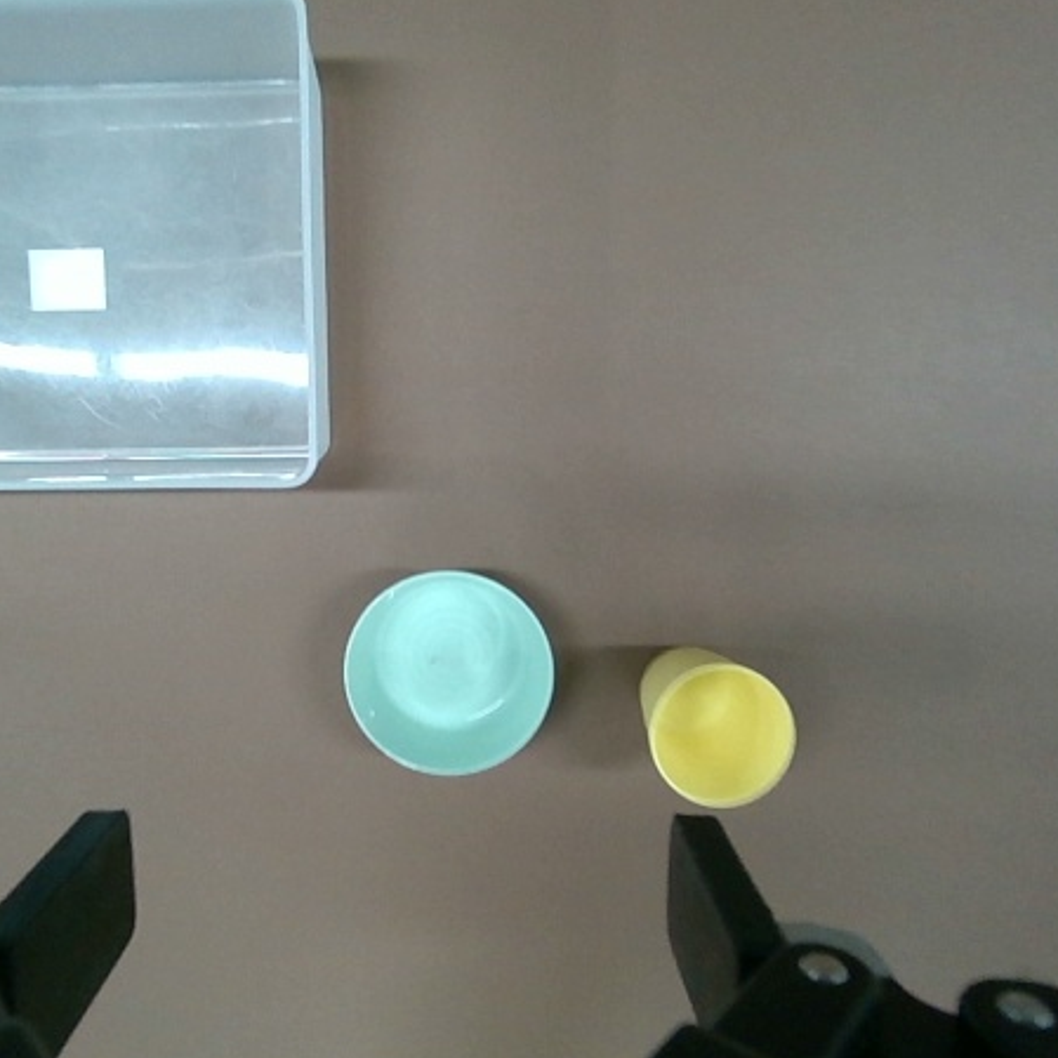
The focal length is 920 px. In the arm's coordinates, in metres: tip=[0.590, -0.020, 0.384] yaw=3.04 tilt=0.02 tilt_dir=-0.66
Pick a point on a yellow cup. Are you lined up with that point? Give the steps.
Yellow cup: at (719, 724)
Where the gripper would land: (454, 578)
Error right in the image ≈ 0.159 m
Error up in the image ≈ -0.092 m
Image right, in the arm's axes = (cos(yaw), sin(yaw)) = (cos(3.04), sin(3.04)) = (-0.995, 0.101)
Image up, in the arm's axes = (-sin(yaw), cos(yaw)) = (-0.101, -0.995)
Move = error right · image right + error up · image up = 0.159 · (-0.995, 0.101) + (-0.092) · (-0.101, -0.995) = (-0.149, 0.108) m
Target = tip + move = (0.590, -0.020) + (-0.149, 0.108) = (0.441, 0.088) m
Length of the move = √((-0.149)² + 0.108²) = 0.184 m
Lined up (within 0.02 m)? 0.184 ≥ 0.02, so no
